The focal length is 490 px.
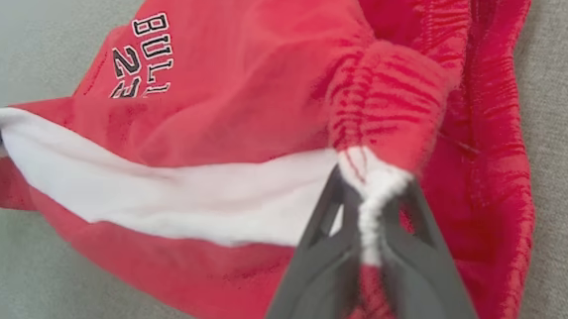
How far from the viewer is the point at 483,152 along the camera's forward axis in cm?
16.9

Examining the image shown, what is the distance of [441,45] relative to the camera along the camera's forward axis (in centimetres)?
16.8

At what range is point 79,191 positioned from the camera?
0.747 feet

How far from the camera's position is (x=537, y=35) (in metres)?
0.188

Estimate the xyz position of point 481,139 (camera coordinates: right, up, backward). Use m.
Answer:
(0.073, 0.008, -0.171)

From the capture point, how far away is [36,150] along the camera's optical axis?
0.261m

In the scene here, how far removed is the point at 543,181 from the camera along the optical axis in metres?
0.152

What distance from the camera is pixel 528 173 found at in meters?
0.151

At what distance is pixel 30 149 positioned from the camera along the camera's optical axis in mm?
265

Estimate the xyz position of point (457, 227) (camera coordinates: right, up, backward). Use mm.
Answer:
(59, -23, -159)

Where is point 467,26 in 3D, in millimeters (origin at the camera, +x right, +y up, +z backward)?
(65, 49, -166)

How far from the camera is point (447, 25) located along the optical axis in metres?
0.169
